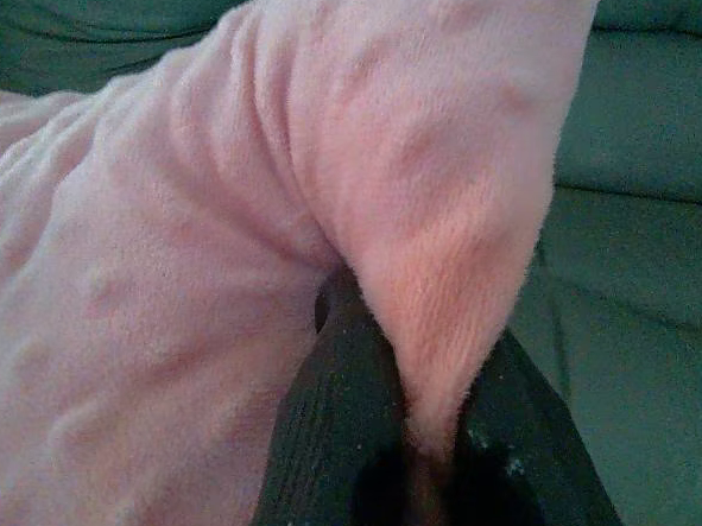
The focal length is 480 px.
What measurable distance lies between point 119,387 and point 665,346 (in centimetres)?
57.3

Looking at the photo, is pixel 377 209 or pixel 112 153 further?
pixel 112 153

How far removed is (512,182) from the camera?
2.55 inches

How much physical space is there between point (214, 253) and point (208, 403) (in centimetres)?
3.0

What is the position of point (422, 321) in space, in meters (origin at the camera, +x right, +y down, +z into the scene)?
(0.009, 0.008, 0.063)

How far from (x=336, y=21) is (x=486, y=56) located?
0.095ft

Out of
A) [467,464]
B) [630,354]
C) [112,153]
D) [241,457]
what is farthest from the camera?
[630,354]

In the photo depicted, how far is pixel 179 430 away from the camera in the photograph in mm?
86

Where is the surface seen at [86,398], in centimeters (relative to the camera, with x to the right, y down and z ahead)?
(-4.8, 2.5, 8.9)

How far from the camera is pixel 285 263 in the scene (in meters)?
0.104

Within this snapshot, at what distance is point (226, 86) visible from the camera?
0.345 ft

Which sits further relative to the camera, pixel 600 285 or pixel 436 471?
pixel 600 285

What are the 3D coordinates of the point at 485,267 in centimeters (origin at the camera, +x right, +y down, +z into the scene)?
(1.7, 0.1, 6.1)

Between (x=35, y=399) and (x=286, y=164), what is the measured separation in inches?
2.57

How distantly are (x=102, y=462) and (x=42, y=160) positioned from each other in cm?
8.4

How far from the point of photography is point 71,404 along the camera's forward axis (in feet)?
0.295

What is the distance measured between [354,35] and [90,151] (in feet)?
0.247

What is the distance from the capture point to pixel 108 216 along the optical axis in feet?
0.336

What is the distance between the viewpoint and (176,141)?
105mm

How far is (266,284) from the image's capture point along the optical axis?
0.102 meters

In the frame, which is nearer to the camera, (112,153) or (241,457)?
(241,457)

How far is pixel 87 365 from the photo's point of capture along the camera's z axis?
92 millimetres

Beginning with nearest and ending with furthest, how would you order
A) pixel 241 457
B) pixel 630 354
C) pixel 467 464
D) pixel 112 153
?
pixel 467 464
pixel 241 457
pixel 112 153
pixel 630 354
